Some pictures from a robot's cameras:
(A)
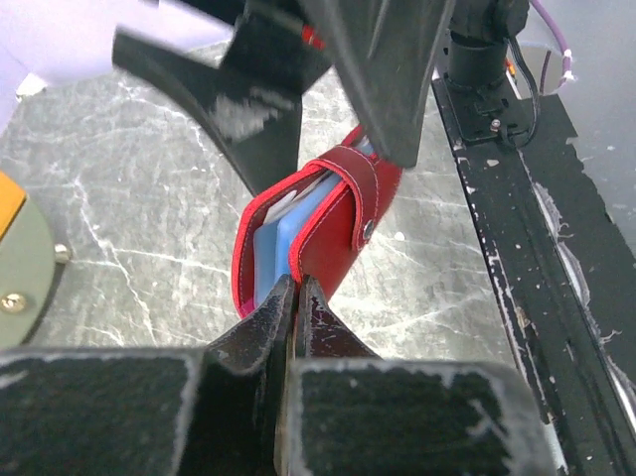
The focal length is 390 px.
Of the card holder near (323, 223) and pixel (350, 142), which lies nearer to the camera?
The card holder near (323, 223).

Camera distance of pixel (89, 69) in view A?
29.3 inches.

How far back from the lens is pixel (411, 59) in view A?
5.1 inches.

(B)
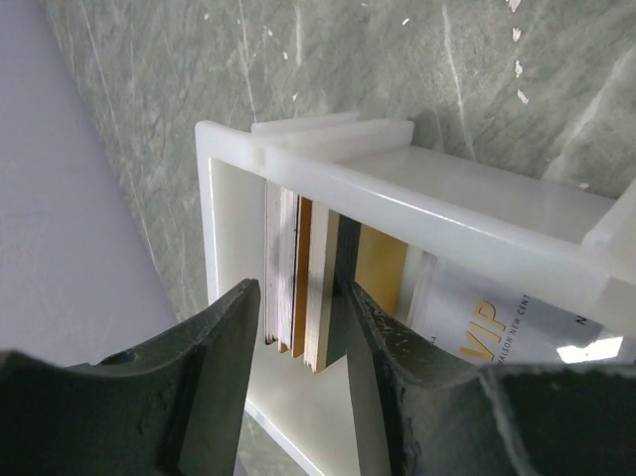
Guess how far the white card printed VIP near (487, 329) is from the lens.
5.5 inches.

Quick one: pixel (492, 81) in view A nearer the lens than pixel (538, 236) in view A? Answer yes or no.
No.

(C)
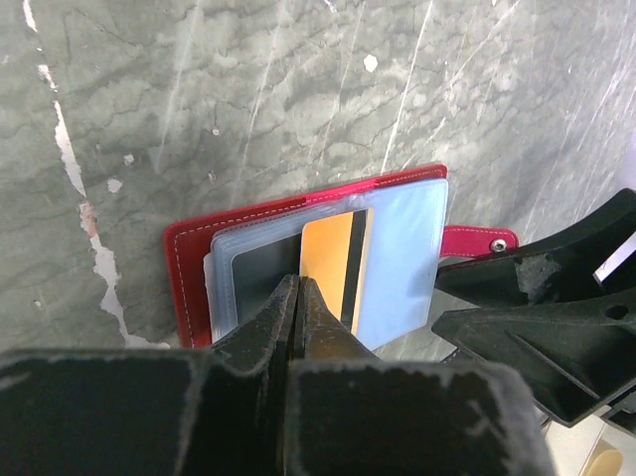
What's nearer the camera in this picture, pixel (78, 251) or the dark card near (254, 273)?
Pixel (78, 251).

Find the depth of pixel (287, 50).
5.3 inches.

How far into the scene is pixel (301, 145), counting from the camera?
6.0 inches.

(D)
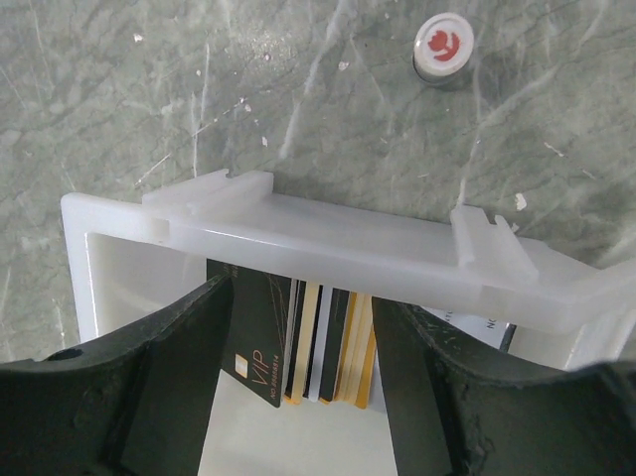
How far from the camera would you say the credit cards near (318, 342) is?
6.8 inches.

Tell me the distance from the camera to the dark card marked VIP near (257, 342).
7.2 inches.

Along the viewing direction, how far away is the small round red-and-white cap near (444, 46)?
3.9 inches.

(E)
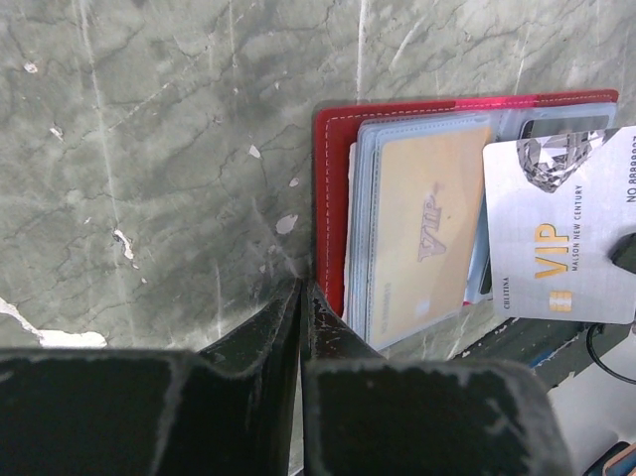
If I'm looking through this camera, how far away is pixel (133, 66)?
3.9 inches.

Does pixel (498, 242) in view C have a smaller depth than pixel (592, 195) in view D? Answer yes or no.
No.

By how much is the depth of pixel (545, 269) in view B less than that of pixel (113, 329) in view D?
2.7 inches.

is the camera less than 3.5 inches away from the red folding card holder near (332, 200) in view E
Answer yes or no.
No.

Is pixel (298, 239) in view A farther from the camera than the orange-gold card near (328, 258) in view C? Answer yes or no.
No.

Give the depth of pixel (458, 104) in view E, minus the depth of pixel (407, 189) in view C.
-1.8 inches.

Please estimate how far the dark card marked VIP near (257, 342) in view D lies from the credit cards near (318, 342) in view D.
1.2 inches.

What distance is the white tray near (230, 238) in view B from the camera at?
5.8 inches.

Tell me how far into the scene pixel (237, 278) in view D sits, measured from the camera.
7.0 inches.

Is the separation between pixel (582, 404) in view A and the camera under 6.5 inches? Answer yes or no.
No.

